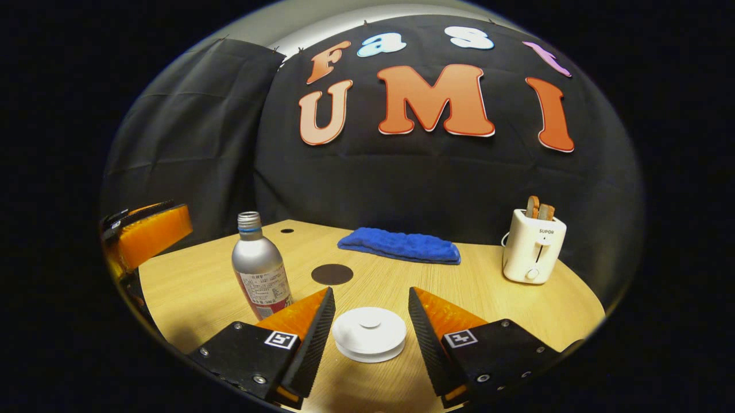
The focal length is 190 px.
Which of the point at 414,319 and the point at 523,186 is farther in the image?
the point at 523,186

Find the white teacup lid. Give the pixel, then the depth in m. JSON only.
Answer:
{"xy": [369, 339], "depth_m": 0.158}

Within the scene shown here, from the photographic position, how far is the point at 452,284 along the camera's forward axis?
36.6 centimetres

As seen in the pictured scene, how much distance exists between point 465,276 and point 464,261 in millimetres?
98

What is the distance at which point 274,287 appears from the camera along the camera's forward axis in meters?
0.17

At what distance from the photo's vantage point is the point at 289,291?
0.629 feet

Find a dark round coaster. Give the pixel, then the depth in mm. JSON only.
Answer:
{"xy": [332, 274], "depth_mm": 419}

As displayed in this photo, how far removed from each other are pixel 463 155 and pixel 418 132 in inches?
6.68

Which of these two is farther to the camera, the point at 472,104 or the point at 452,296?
the point at 472,104

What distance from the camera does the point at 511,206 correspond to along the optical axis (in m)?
0.46

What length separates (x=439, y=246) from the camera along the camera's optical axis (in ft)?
1.76

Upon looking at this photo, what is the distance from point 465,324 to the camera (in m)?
0.08

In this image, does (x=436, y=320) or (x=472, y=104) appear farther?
(x=472, y=104)

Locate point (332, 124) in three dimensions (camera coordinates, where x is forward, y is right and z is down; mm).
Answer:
(687, -153, -417)

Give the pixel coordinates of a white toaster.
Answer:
[533, 252]

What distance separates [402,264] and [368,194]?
33.6 centimetres

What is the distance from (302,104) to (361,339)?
102.2cm

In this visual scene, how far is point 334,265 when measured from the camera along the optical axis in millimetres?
466

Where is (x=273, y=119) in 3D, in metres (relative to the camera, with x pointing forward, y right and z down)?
(0.831, -0.555, -0.604)

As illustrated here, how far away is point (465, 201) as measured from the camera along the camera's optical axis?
0.54 meters

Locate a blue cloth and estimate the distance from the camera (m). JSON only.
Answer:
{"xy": [400, 246], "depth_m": 0.536}
